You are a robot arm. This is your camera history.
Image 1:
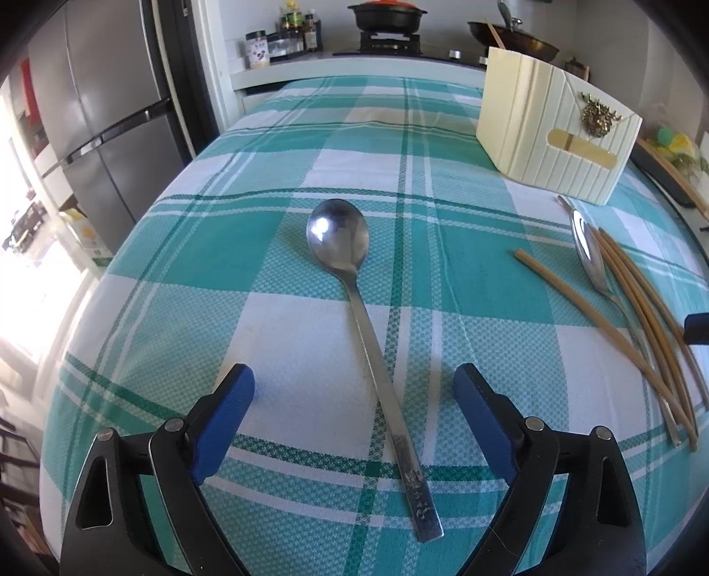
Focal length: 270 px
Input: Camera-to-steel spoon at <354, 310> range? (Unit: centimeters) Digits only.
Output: 13.7
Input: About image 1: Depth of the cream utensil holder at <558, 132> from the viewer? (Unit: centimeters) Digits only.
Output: 15.7
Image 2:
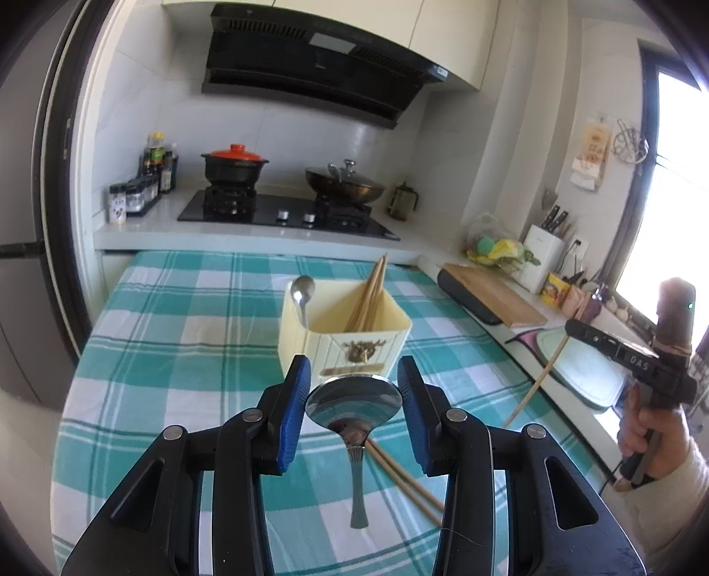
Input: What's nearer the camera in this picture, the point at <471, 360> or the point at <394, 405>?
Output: point at <394, 405>
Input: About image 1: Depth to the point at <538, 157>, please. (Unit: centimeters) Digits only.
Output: 18.4
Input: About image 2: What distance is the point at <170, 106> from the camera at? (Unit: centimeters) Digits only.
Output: 75.8
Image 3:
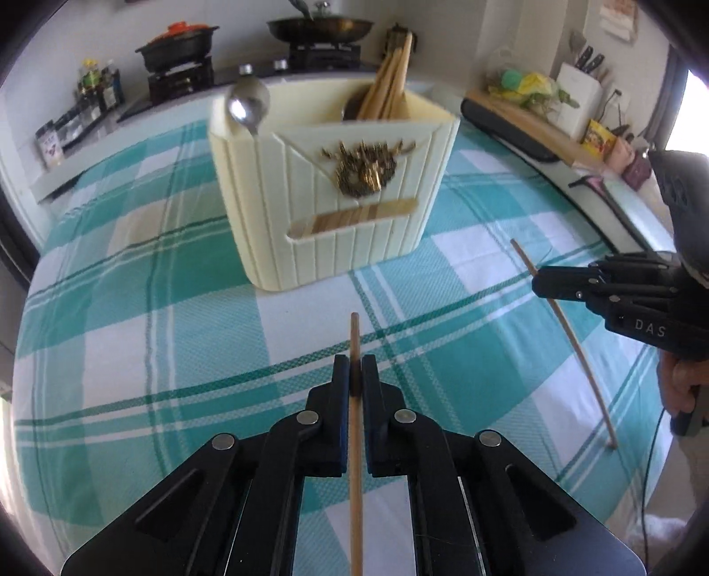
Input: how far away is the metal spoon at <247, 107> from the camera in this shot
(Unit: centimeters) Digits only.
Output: 17.1
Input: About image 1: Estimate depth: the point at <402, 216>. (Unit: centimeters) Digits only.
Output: 18.0
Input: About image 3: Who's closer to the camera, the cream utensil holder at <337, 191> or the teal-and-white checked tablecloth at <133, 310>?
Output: cream utensil holder
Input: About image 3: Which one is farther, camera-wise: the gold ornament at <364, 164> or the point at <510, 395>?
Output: point at <510, 395>
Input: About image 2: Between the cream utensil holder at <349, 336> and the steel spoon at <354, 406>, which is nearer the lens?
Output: steel spoon
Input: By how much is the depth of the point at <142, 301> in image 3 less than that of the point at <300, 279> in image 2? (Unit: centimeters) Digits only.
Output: 20.5
